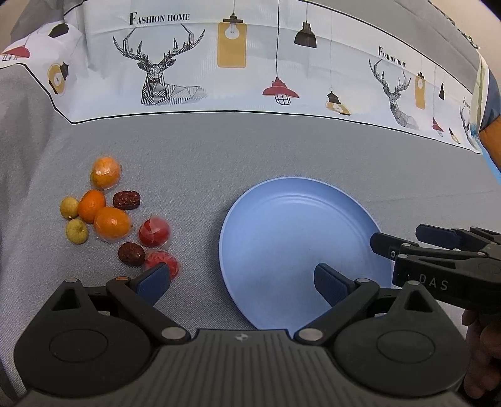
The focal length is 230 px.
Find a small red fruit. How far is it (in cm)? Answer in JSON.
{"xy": [155, 231], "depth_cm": 21.3}
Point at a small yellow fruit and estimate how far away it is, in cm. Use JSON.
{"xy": [77, 232], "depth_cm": 19.8}
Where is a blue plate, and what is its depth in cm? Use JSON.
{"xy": [287, 225], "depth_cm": 26.4}
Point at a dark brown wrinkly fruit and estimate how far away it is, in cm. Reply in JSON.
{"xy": [131, 253], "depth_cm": 20.2}
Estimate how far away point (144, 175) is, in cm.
27.9
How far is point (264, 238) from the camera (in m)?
0.251
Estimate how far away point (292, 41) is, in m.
0.412
